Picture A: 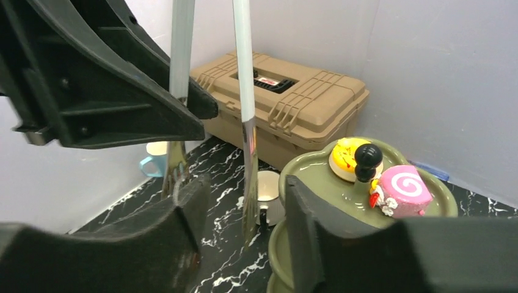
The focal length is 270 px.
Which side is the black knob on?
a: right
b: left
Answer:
a
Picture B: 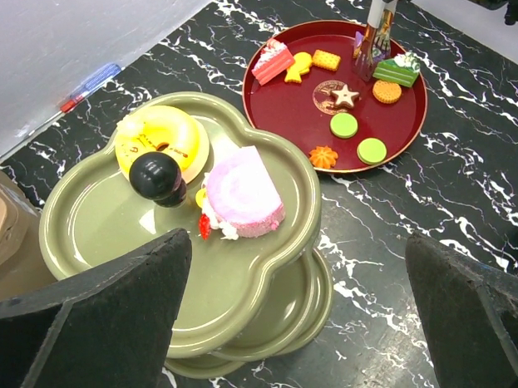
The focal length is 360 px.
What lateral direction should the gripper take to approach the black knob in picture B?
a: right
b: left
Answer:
b
